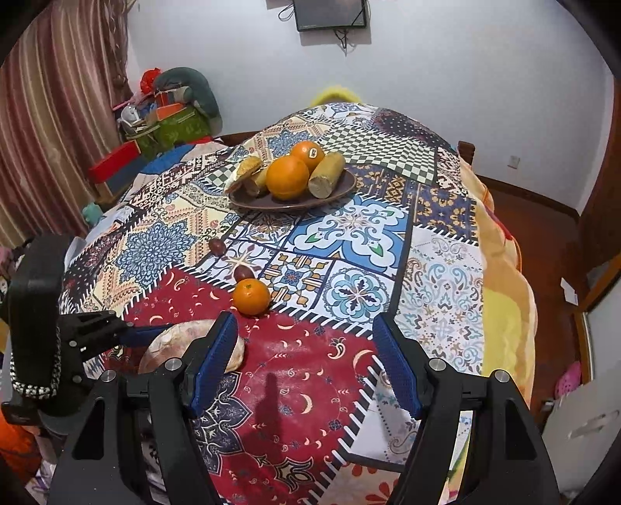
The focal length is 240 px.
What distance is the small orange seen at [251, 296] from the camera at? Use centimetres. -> 20.1
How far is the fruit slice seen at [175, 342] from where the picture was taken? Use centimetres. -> 17.0
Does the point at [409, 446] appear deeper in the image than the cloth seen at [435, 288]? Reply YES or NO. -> NO
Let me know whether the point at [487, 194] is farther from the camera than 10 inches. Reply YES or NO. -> YES
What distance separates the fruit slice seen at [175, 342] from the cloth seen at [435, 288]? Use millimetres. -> 254
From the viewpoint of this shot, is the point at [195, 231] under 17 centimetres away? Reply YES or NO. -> NO
